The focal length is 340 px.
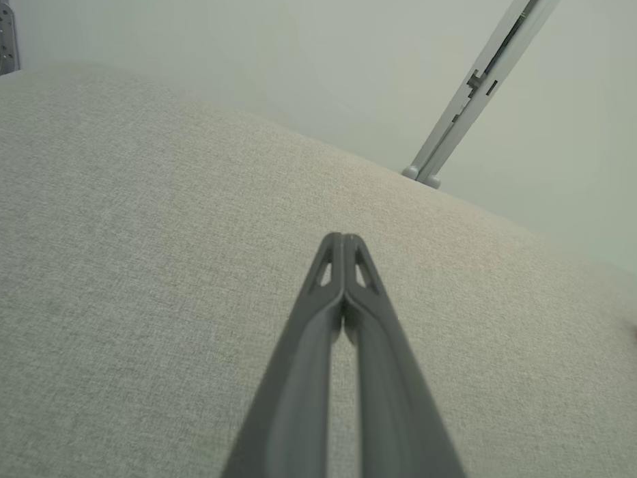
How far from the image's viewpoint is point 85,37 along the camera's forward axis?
731mm

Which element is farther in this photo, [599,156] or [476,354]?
[599,156]

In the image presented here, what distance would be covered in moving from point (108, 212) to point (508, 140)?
849mm

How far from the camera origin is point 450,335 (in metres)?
0.271

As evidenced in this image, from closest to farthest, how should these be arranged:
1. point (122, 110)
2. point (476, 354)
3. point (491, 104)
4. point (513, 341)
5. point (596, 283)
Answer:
1. point (476, 354)
2. point (513, 341)
3. point (122, 110)
4. point (596, 283)
5. point (491, 104)

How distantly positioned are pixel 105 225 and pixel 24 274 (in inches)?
2.12

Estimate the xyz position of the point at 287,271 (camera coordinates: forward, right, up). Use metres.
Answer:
(0.257, -0.023, -0.024)

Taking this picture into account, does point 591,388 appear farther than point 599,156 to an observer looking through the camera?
No

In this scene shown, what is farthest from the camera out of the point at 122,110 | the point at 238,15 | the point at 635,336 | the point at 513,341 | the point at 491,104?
the point at 491,104

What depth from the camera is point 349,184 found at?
1.262 ft

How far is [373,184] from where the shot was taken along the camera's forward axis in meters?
0.411

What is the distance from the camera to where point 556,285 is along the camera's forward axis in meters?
0.400

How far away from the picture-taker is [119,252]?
0.220 metres

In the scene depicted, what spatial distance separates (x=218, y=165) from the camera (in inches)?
12.49

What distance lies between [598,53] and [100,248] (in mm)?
931

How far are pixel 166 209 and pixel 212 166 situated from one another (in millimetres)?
73

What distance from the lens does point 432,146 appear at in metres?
0.818

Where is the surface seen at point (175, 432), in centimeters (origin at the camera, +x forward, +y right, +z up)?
(16.9, -7.1, -9.6)

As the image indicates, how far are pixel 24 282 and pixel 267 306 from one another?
139 mm

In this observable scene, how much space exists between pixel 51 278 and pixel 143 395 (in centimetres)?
8.8

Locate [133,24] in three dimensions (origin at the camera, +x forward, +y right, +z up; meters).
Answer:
(0.703, -0.401, 0.465)

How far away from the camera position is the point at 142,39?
28.49 inches
